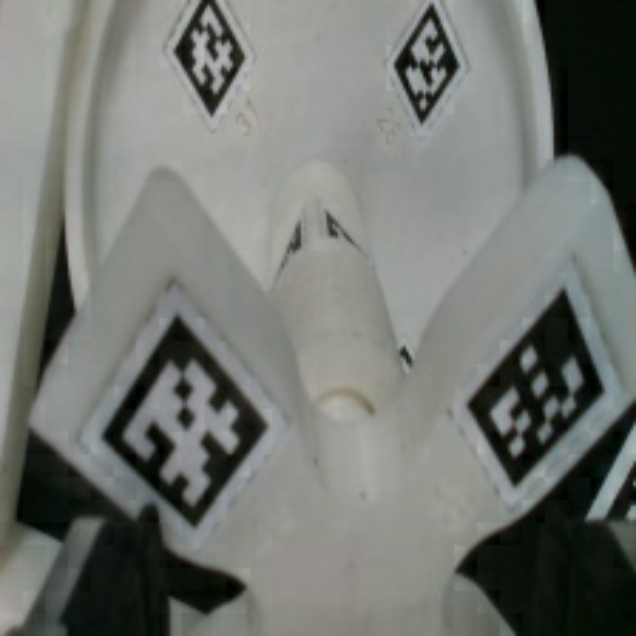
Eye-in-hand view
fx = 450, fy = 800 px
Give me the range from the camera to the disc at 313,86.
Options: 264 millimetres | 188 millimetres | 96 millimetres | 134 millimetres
188 millimetres
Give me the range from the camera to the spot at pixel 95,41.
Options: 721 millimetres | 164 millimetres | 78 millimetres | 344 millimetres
164 millimetres
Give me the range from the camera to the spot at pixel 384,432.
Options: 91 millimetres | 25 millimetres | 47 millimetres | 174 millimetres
91 millimetres
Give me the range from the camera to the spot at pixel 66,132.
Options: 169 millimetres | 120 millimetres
169 millimetres
